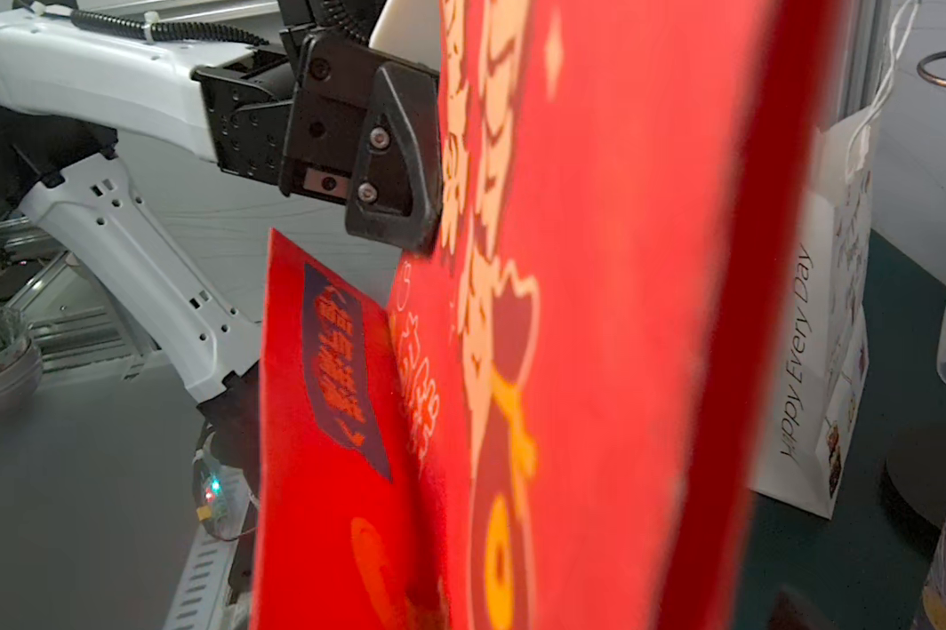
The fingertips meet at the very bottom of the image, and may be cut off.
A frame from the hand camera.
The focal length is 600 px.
Tell me how much farther the gripper must advance to line up with the white bag @ <820, 353>. [centimetres] Return JSON. Answer: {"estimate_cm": 32.6}
The white bag @ <820, 353> — left of the gripper or not? Return JSON. Answer: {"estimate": false}
